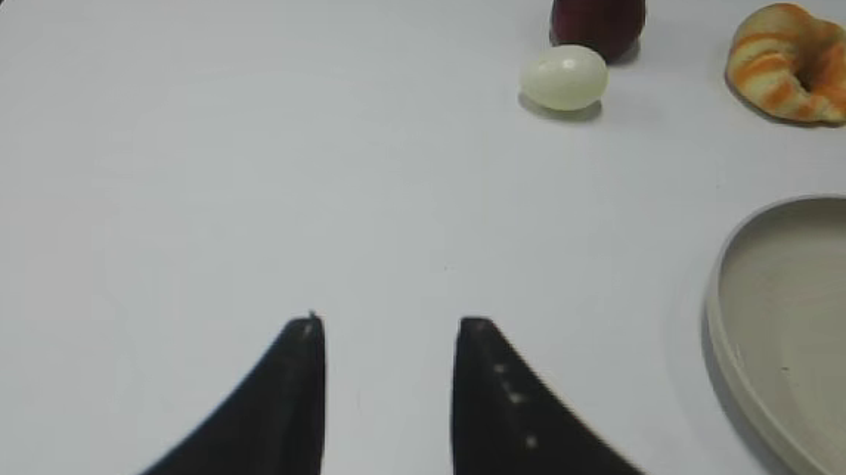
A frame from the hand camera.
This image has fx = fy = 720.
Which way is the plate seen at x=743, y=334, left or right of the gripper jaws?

right

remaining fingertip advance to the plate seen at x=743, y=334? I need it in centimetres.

approx. 21.8 cm

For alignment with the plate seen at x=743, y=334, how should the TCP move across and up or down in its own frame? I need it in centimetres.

right: 18.2 cm and down: 13.0 cm

